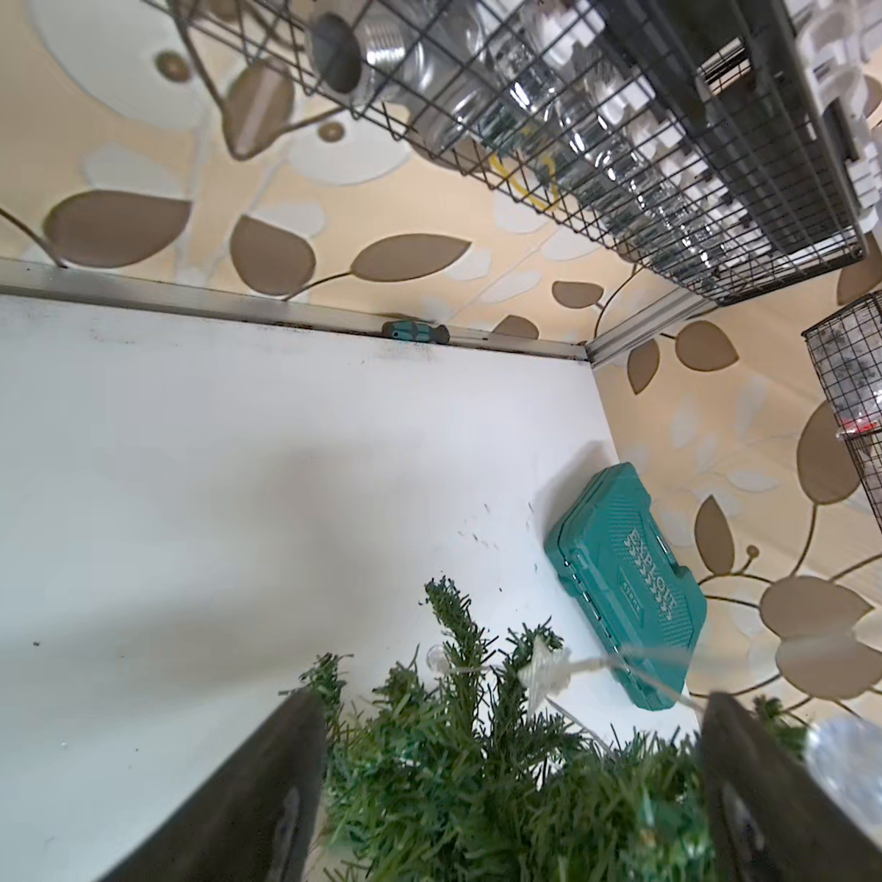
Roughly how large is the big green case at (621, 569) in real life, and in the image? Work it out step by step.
True size ~ 25.3 cm
Edge pixels: (581, 495), (683, 682)
Apparent size = sqrt((683 - 581)**2 + (682 - 495)**2) = 213 px
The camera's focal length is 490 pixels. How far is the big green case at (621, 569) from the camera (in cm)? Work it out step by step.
Distance = focal length * true size / apparent size = 490 * 25.3 / 213 = 58.2 cm
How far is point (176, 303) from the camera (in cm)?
40.2
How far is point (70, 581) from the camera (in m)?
0.30
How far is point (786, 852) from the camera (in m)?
0.07
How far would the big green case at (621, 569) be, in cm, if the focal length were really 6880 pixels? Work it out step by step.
Distance = focal length * true size / apparent size = 6880 * 25.3 / 213 = 817.2 cm
